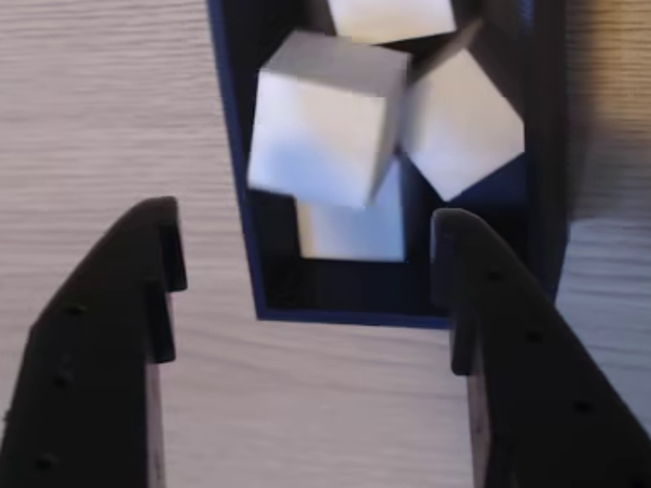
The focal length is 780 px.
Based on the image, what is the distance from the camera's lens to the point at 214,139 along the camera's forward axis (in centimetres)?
18.8

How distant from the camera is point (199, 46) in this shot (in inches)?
7.05

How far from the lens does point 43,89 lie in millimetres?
195

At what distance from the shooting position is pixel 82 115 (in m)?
0.20

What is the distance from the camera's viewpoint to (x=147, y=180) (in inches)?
7.79

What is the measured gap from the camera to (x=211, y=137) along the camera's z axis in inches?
7.38

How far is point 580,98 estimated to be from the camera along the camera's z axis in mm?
163
